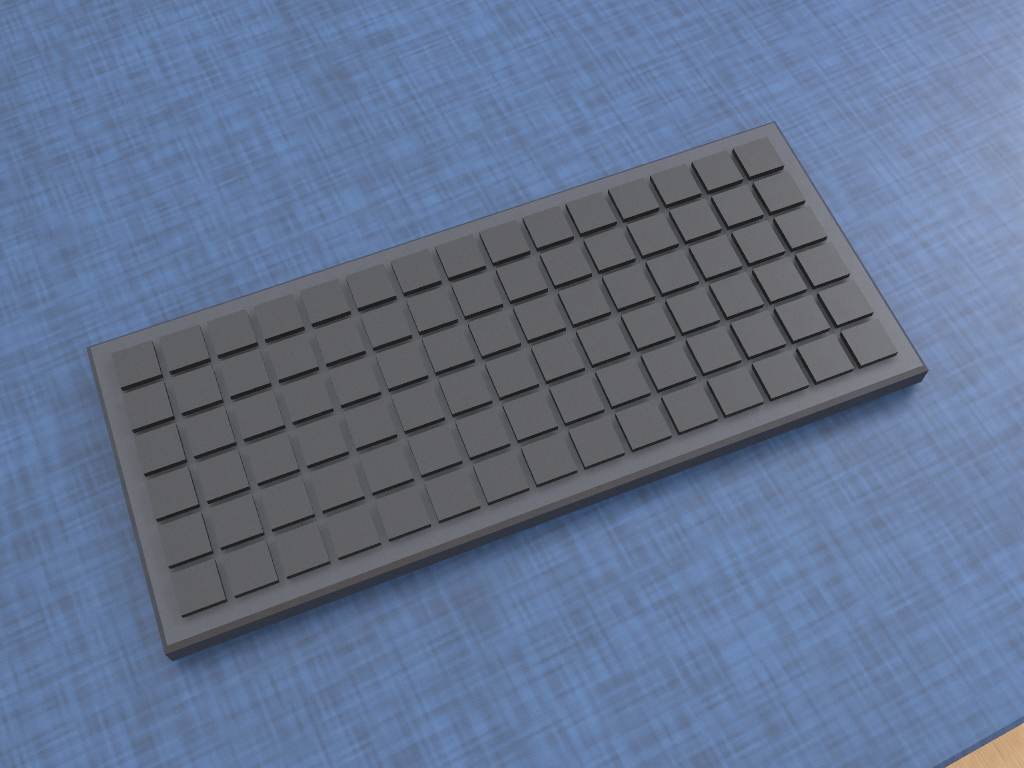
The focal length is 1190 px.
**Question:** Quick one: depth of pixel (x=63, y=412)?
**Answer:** 46.7 centimeters

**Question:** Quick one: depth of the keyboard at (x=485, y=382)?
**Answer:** 45.4 centimeters

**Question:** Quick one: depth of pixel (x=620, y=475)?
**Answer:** 43.7 centimeters

